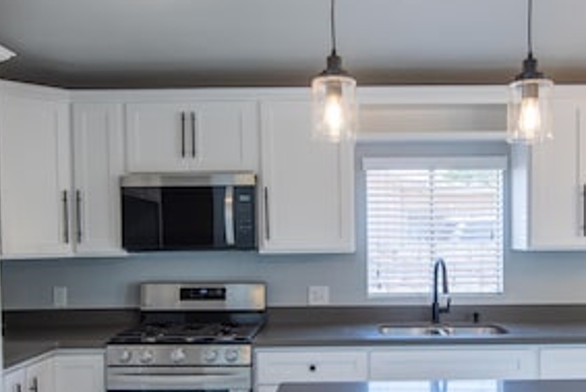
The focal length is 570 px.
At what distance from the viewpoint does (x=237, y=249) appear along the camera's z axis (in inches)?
131

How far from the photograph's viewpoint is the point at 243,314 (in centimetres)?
357

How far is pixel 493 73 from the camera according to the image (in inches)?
136

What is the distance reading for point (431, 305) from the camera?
342 centimetres

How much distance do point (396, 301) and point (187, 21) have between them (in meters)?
1.98

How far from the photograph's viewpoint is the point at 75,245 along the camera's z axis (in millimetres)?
3395

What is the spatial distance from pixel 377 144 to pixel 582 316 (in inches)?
68.2

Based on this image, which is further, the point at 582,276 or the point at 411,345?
the point at 582,276

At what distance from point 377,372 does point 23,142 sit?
229cm

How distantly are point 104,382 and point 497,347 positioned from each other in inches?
82.7

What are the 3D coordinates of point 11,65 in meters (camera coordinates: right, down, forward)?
(-1.58, -0.71, 3.57)

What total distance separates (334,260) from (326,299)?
258 mm

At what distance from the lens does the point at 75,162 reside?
343 cm

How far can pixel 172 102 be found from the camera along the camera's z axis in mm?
3442

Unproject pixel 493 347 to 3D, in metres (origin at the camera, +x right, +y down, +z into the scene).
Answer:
(1.07, 0.80, 2.82)

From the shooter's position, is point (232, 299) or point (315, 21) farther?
point (232, 299)

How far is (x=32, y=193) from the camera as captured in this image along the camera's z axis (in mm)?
3319

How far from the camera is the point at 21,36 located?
10.4 ft

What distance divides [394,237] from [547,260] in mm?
1004

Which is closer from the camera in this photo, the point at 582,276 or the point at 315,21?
the point at 315,21

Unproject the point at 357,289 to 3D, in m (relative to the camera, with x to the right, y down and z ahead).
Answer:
(0.43, 0.61, 3.56)
